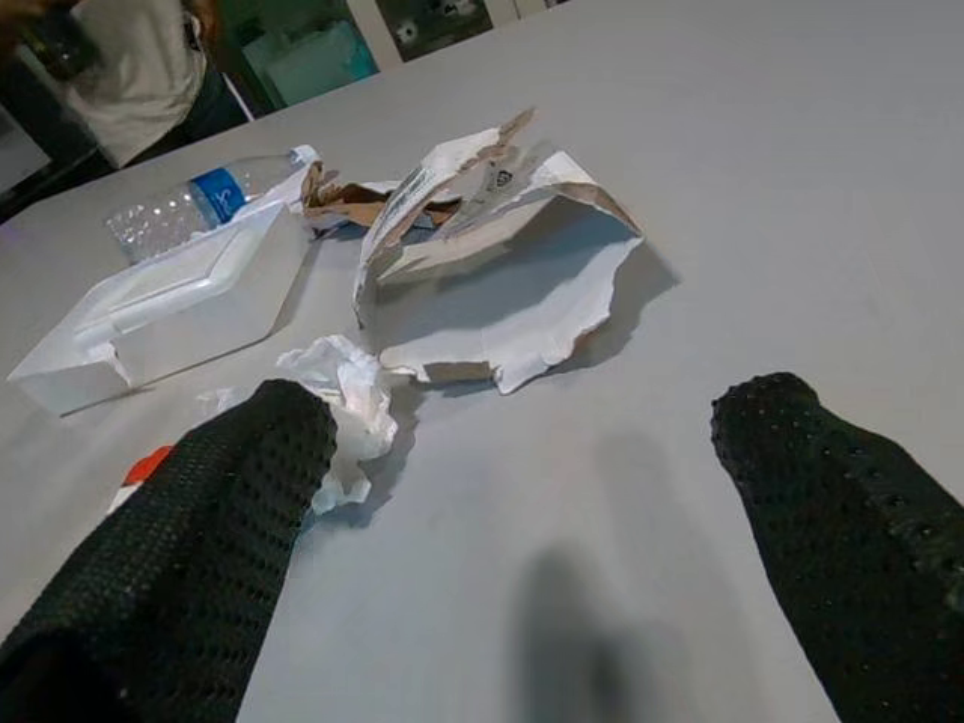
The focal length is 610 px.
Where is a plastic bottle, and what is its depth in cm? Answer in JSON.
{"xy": [158, 225], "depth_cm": 41.4}
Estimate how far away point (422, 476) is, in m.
0.207
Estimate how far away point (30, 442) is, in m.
0.345
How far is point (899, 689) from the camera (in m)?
0.061
